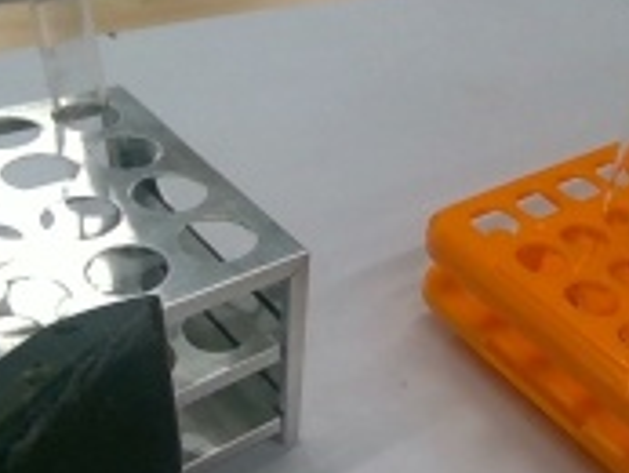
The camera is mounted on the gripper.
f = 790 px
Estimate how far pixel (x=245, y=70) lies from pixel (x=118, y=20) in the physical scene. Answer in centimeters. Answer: around 12.7 cm
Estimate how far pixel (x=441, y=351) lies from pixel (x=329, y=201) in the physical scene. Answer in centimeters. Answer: around 9.8 cm
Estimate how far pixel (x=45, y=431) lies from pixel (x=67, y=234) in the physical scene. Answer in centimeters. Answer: around 14.3 cm
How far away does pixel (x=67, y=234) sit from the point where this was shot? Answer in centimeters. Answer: around 20.7 cm
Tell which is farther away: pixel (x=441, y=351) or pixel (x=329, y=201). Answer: pixel (x=329, y=201)
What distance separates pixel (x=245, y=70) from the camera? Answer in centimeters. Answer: around 44.6 cm
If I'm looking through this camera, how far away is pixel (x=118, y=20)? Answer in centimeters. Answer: around 53.3 cm
